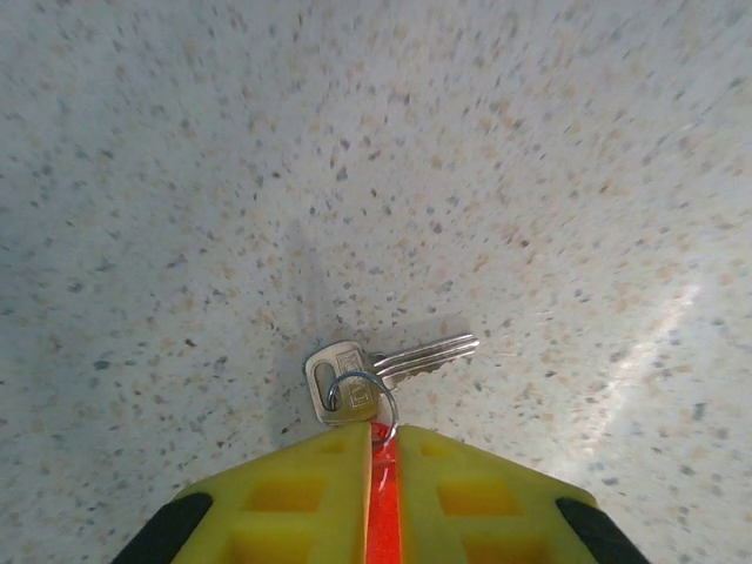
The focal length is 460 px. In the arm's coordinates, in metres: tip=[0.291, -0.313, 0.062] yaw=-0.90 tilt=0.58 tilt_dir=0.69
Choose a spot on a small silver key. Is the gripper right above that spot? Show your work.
Small silver key: at (388, 366)
Spot straight below the gripper: (385, 411)
Offset right in the picture ≈ 0.001 m
Offset up in the picture ≈ 0.014 m
Picture right, in the arm's axes = (cos(yaw), sin(yaw)) = (cos(-0.90), sin(-0.90)) = (0.622, -0.783)
Picture up, in the arm's axes = (-sin(yaw), cos(yaw)) = (0.783, 0.622)
Move = offset right × picture right + offset up × picture up = 0.001 × (0.622, -0.783) + 0.014 × (0.783, 0.622) = (0.012, 0.008) m
Goal = tip + move = (0.291, -0.313) + (0.012, 0.008) = (0.303, -0.305) m
Distance to move = √(0.012² + 0.008²) = 0.014 m
Lined up (within 0.02 m)? 0.014 < 0.02, so yes
